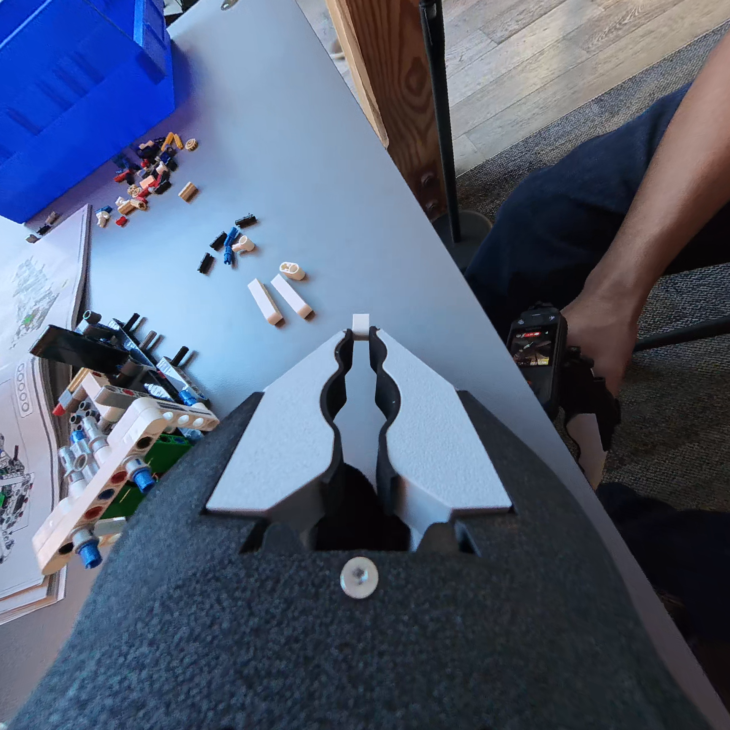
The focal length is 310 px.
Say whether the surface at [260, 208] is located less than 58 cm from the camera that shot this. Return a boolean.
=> True
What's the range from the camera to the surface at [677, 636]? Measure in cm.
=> 9.7 cm
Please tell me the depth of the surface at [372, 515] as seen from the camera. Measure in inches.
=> 5.5 in
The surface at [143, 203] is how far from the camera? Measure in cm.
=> 29.8 cm
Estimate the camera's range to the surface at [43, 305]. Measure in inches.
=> 11.9 in
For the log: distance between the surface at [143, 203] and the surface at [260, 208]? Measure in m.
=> 0.152 m
